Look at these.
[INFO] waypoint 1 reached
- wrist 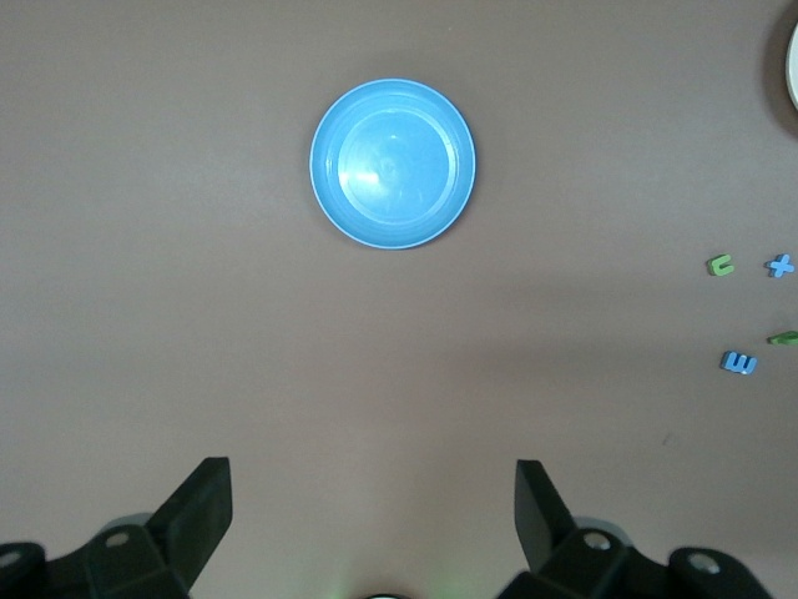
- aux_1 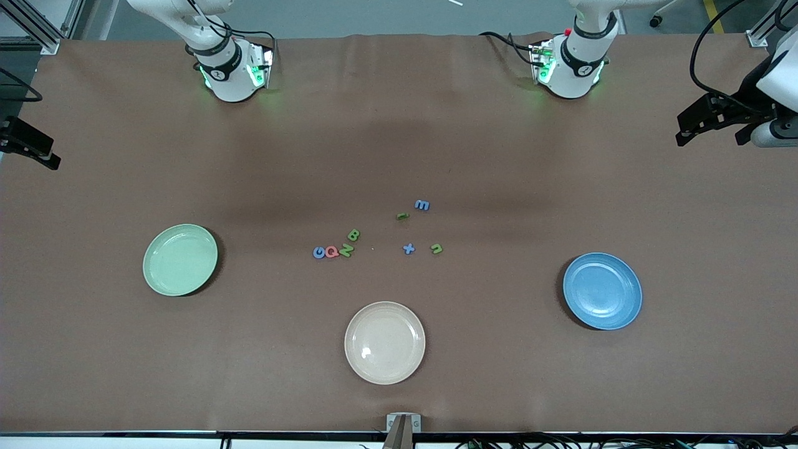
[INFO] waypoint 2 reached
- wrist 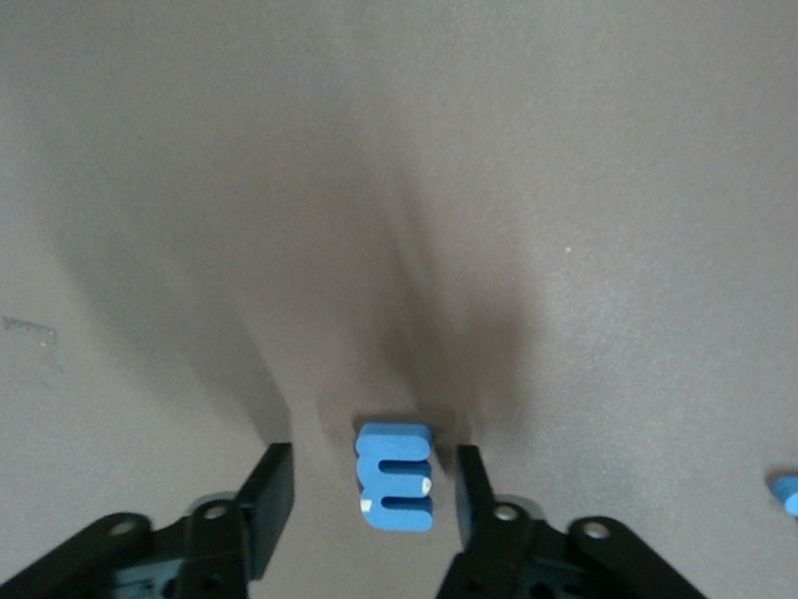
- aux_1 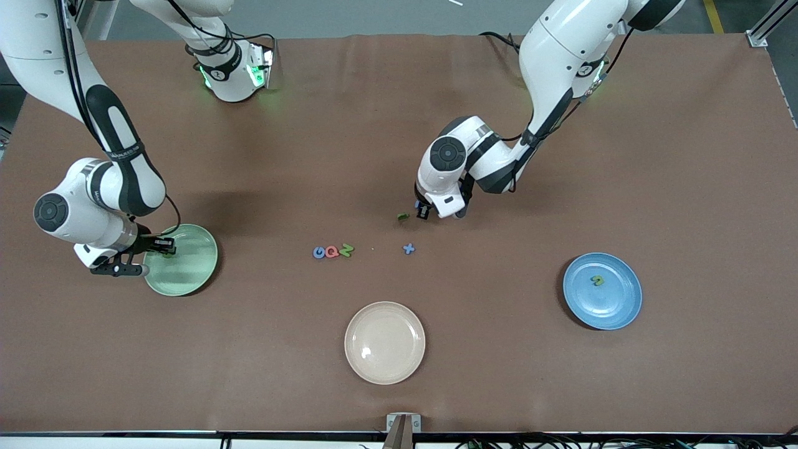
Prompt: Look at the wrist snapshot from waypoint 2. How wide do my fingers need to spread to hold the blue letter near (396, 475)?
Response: 24 mm

